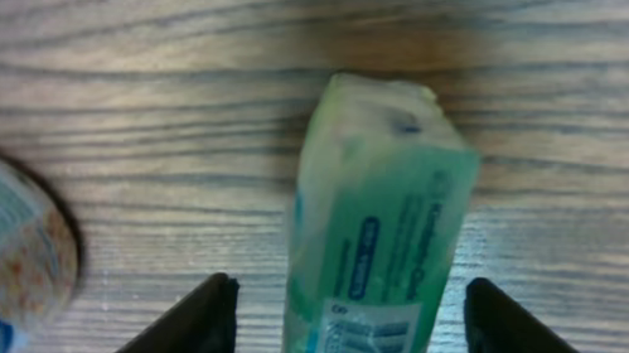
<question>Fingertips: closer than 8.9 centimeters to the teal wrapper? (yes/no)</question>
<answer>Yes.</answer>
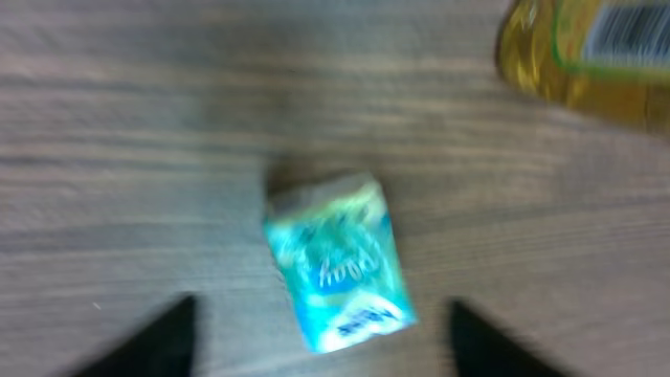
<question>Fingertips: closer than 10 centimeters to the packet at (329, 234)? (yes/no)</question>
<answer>Yes.</answer>
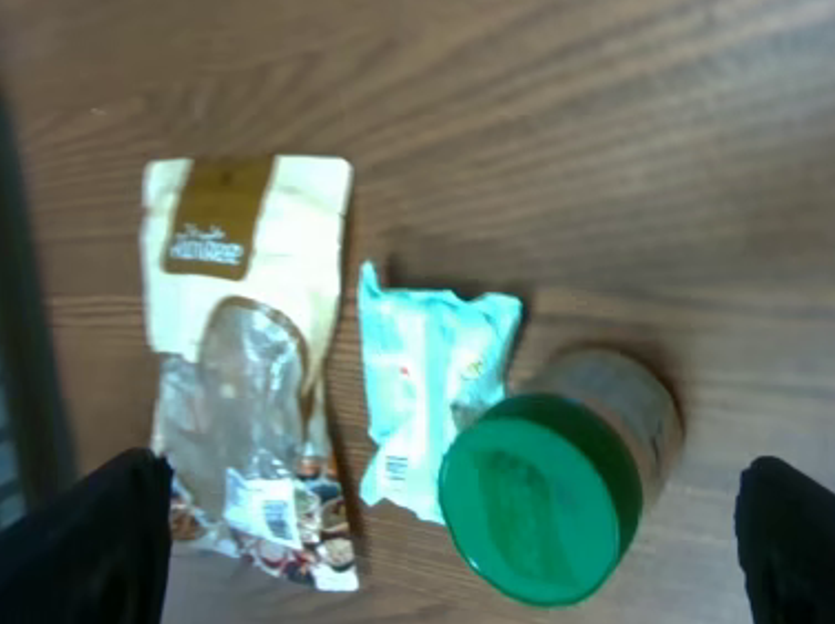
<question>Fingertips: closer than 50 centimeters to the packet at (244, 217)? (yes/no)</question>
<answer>Yes.</answer>
